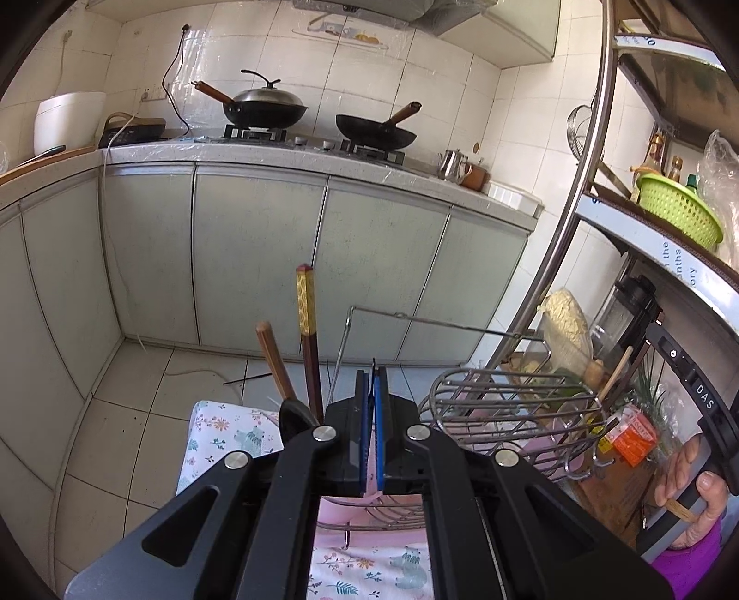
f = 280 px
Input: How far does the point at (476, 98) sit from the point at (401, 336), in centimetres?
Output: ~126.1 cm
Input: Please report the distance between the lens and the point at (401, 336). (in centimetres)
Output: ~110.6 cm
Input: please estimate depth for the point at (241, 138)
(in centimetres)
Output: ~79.3 cm
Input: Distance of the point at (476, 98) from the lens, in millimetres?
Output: ~1105 mm
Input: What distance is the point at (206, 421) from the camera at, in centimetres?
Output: ~30.5 cm
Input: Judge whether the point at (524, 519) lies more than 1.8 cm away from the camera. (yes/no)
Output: yes
